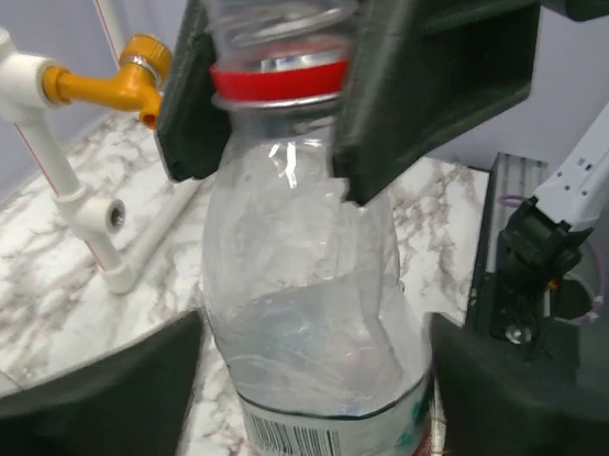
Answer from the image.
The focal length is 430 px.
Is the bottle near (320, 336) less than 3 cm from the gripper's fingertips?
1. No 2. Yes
1
